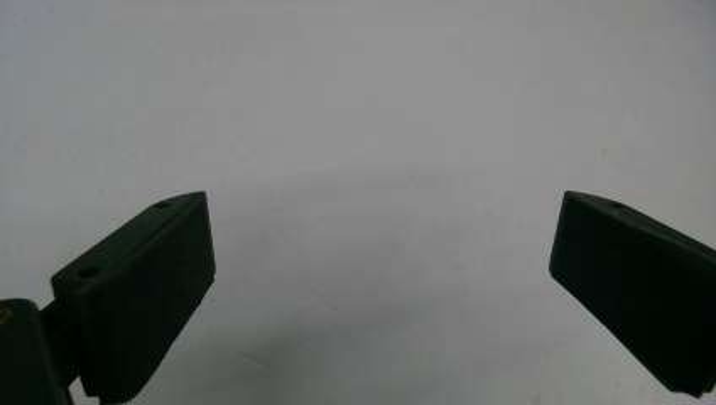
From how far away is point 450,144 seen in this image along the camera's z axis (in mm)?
175

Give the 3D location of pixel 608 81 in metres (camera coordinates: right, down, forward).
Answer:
(0.152, -0.074, 0.221)

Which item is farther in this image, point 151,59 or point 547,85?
point 547,85

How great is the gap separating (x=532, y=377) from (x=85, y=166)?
18.4cm

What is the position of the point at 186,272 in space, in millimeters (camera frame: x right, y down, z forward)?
(-37, 15, 78)

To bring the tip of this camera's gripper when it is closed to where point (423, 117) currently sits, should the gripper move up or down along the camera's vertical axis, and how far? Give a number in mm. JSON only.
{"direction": "up", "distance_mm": 44}

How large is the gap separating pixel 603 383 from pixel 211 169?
0.170 meters

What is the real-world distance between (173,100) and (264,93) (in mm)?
39

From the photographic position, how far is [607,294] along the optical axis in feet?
0.268

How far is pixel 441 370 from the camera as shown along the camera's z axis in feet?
0.414

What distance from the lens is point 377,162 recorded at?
6.42 inches

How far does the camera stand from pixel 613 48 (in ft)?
0.785

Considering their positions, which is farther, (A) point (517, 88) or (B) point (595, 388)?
(A) point (517, 88)

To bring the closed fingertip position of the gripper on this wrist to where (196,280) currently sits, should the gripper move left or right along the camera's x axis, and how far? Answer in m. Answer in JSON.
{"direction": "left", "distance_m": 0.046}

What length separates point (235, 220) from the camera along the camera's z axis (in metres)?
0.140

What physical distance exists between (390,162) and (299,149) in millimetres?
41

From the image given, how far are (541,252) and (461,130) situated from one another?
0.221 feet

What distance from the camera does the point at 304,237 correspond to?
14.1 cm

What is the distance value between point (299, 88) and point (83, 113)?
91mm

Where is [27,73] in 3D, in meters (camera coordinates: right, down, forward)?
(-0.140, -0.055, 0.155)

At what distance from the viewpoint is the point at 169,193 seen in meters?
0.140

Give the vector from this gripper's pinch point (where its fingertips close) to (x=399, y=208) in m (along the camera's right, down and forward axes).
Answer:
(0.007, 0.000, 0.042)

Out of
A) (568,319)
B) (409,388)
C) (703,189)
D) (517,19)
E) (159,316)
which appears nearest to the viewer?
(159,316)

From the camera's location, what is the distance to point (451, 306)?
0.138 m

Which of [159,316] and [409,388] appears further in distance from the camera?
[409,388]

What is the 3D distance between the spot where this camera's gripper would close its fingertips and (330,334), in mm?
50

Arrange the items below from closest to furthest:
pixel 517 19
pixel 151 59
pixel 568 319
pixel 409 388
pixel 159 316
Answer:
pixel 159 316, pixel 409 388, pixel 568 319, pixel 151 59, pixel 517 19
